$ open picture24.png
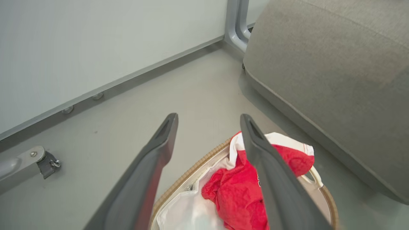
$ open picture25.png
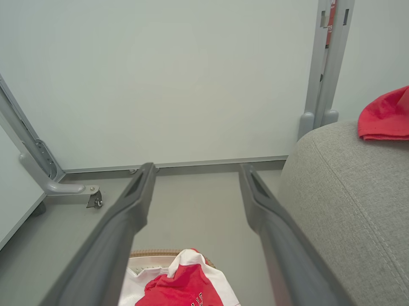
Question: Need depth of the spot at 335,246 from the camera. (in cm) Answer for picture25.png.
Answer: ~25.6 centimeters

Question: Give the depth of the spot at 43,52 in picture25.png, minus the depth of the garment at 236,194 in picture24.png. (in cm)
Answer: 30.7 centimeters

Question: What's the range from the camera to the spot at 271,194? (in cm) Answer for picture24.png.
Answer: ~7.2 centimeters

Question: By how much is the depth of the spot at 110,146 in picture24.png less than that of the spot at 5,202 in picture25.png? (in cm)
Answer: 11.8 centimeters

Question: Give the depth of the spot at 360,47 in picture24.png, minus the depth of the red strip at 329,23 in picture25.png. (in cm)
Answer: -30.0 centimeters

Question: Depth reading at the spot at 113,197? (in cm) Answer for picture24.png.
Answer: ~6.1 centimeters

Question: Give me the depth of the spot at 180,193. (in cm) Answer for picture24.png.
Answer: ~30.4 centimeters

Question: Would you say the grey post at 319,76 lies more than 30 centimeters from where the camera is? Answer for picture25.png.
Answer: yes

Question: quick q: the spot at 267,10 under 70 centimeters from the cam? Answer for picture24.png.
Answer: yes

